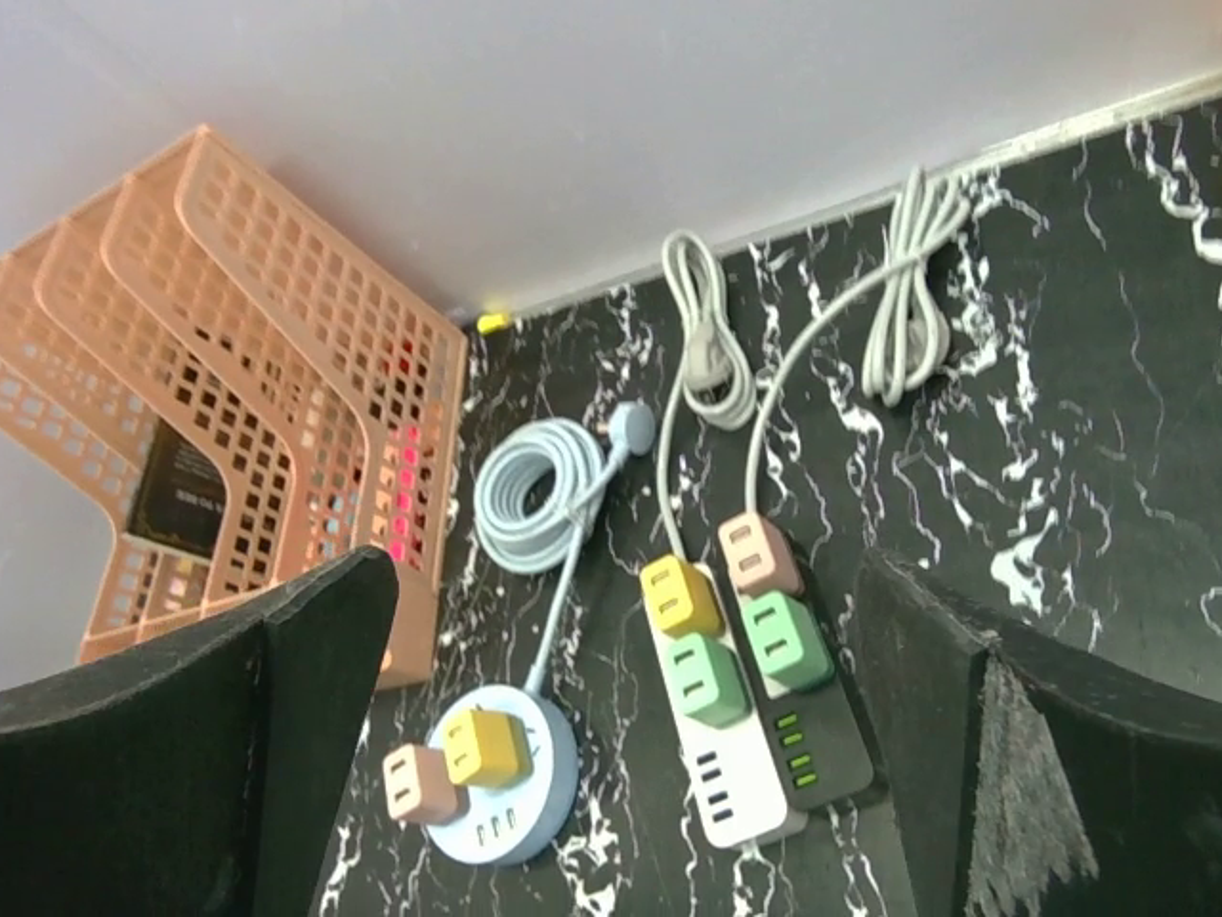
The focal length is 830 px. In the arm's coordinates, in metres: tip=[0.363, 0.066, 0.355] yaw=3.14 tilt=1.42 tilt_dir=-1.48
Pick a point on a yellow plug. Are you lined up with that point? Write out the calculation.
Yellow plug: pixel (680, 602)
Where the gripper would land if it went straight down: (987, 797)
Gap right in the picture ≈ -0.127 m
Gap up in the picture ≈ 0.102 m
Picture right, in the arm's axes = (cos(yaw), sin(yaw)) = (cos(3.14), sin(3.14)) = (-1.000, 0.002)
Picture up, in the arm's axes = (-sin(yaw), cos(yaw)) = (-0.002, -1.000)
Move = gap right × picture right + gap up × picture up = -0.127 × (-1.000, 0.002) + 0.102 × (-0.002, -1.000) = (0.127, -0.102) m
New position = tip + move = (0.363, 0.066) + (0.127, -0.102) = (0.490, -0.036) m
Distance to move = √(0.127² + (-0.102)²) = 0.163 m
Lined up (within 0.02 m)? 0.163 ≥ 0.02, so no
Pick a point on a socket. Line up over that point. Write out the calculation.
Socket: pixel (506, 826)
Where the gripper would land if it went straight down: (987, 797)
Gap right in the picture ≈ -0.275 m
Gap up in the picture ≈ 0.003 m
Picture right, in the arm's axes = (cos(yaw), sin(yaw)) = (cos(3.14), sin(3.14)) = (-1.000, 0.002)
Picture up, in the arm's axes = (-sin(yaw), cos(yaw)) = (-0.002, -1.000)
Move = gap right × picture right + gap up × picture up = -0.275 × (-1.000, 0.002) + 0.003 × (-0.002, -1.000) = (0.275, -0.004) m
New position = tip + move = (0.363, 0.066) + (0.275, -0.004) = (0.638, 0.062) m
Distance to move = √(0.275² + (-0.004)²) = 0.275 m
Already lined up (within 0.02 m)? 0.275 ≥ 0.02, so no
